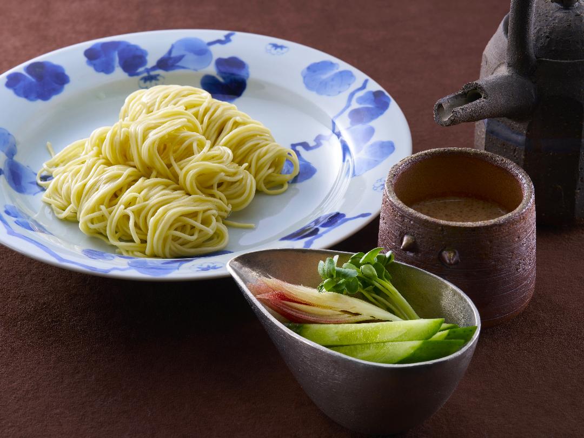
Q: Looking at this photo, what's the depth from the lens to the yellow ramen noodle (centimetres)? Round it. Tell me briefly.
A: 71 cm, roughly.
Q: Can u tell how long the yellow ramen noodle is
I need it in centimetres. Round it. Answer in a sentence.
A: It's 16 cm long.
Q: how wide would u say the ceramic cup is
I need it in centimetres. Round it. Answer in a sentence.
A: My estimate is 7 cm.
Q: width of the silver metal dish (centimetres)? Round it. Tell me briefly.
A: Around 8 cm across.
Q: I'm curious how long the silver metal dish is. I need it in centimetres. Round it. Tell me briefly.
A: Around 12 cm, longest side.
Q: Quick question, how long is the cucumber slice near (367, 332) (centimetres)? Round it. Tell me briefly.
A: 7 cm, roughly.
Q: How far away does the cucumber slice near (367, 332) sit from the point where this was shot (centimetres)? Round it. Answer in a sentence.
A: The cucumber slice near (367, 332) sits about 53 cm away.
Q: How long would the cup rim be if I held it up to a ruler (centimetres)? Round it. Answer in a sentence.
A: It measures roughly 8 cm.
